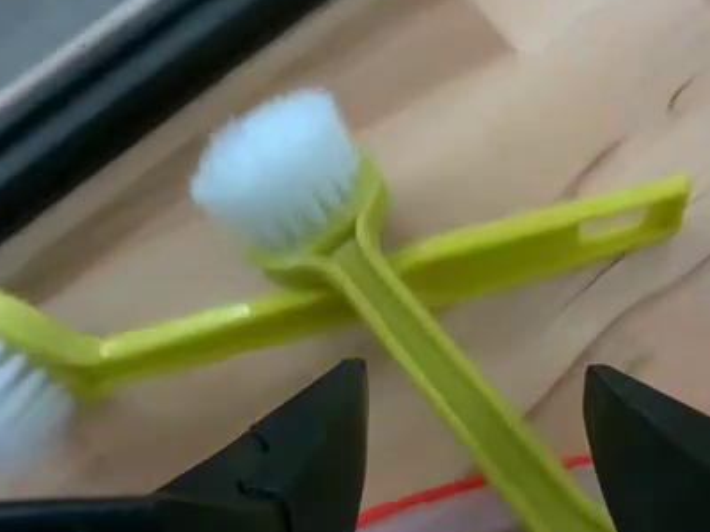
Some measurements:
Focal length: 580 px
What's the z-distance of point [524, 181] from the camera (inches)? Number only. 6.4
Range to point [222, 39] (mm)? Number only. 179
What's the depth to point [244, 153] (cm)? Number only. 14.0
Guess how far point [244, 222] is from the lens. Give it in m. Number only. 0.141
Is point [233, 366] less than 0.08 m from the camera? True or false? false
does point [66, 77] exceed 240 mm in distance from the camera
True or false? false
